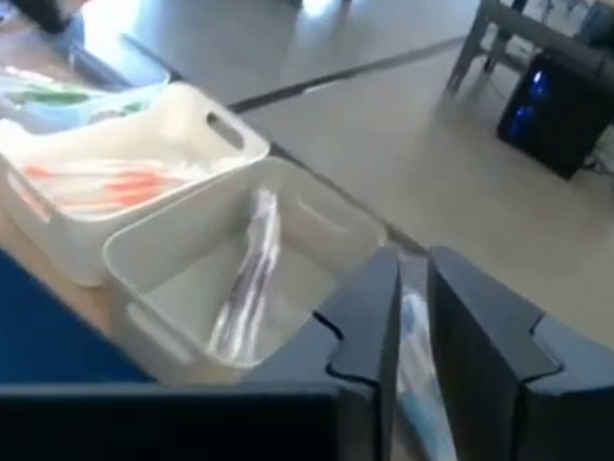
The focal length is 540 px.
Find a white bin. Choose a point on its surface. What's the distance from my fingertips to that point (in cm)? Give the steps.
Where the fingertips would meet: at (426, 273), depth: about 10.9 cm
White bin: at (185, 130), depth: about 56.3 cm
Ahead = object depth - fingertip depth = 56.3 - 10.9 = 45.4 cm
Right of the fingertips: about -20.6 cm
Down from the fingertips: about -7.1 cm
Straight-line distance = sqrt(ahead^2 + right^2 + down^2) = sqrt(45.4^2 + (-20.6)^2 + (-7.1)^2) = 50.4 cm
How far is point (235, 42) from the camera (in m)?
2.76
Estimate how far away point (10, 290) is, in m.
0.40
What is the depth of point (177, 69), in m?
2.38
